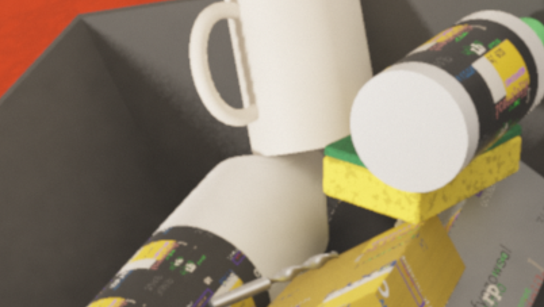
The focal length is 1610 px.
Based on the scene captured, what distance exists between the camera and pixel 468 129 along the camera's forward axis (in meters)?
0.808

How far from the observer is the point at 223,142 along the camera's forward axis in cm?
114.6

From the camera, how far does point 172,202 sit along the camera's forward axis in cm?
120.3

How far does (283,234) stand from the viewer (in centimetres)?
95.3

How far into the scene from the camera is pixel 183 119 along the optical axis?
1149mm

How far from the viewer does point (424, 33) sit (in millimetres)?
1011

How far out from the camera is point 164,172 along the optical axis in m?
1.192

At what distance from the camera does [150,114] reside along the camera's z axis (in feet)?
3.807
